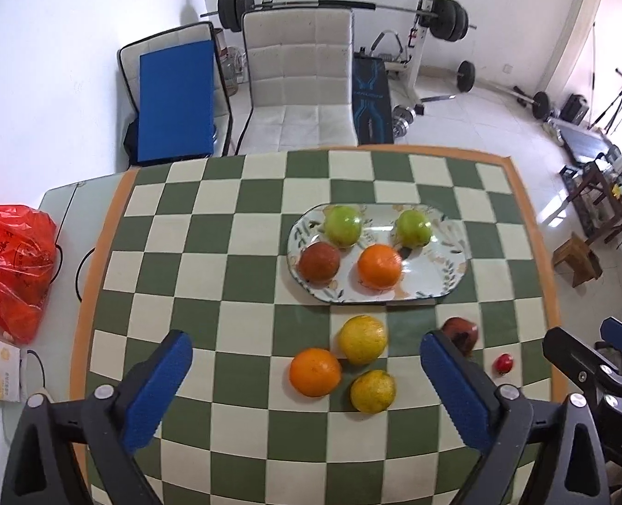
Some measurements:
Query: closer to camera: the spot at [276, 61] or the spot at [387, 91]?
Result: the spot at [276, 61]
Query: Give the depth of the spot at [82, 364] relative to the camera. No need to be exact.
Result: 34cm
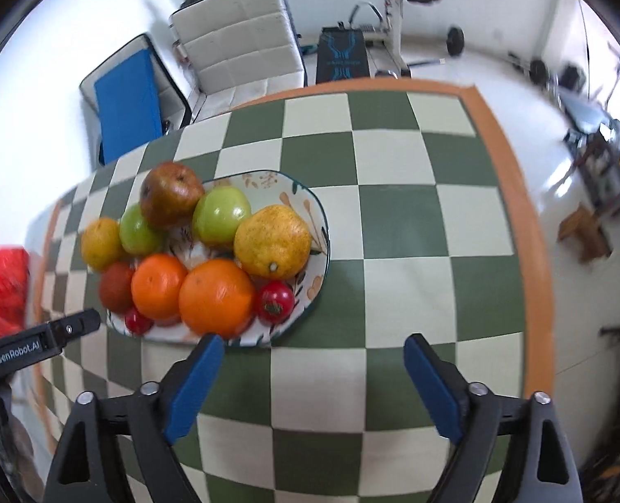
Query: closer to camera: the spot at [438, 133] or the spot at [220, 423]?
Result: the spot at [220, 423]
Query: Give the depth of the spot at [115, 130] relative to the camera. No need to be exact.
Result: 67cm
